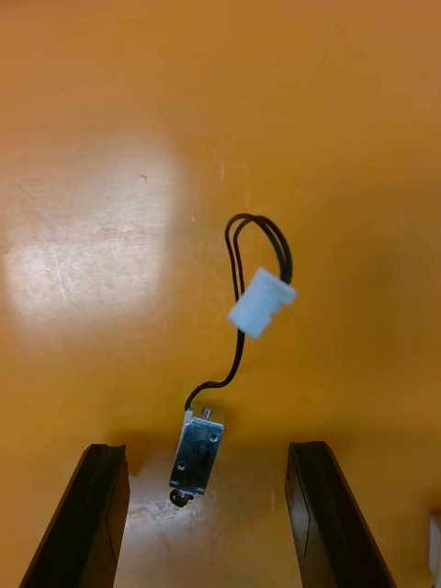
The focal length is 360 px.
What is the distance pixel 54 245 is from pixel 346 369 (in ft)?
0.299

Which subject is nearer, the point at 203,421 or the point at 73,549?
the point at 73,549

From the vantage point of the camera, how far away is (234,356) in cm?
10.4

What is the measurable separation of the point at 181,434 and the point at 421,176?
9.6 cm

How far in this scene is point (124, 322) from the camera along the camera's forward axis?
0.105 metres

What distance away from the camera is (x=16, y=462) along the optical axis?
4.37 inches

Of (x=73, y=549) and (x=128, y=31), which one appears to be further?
(x=128, y=31)

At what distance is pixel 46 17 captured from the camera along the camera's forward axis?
9.7 centimetres

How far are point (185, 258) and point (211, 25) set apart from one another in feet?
0.207

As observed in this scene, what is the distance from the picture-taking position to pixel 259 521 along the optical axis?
0.109m

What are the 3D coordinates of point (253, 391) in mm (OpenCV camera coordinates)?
(12, 31, 105)

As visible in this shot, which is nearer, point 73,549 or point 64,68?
point 73,549

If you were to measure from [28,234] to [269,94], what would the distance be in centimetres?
7.8

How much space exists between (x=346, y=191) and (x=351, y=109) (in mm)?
22

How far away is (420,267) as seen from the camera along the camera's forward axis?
0.099 metres

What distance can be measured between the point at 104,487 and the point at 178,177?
0.080 metres

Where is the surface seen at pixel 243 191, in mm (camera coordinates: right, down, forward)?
(9, -26, 100)

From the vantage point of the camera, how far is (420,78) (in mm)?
94

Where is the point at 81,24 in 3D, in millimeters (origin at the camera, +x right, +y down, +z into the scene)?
(-35, -71, 97)

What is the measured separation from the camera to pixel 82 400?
108 mm

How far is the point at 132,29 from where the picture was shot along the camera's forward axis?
0.317 ft
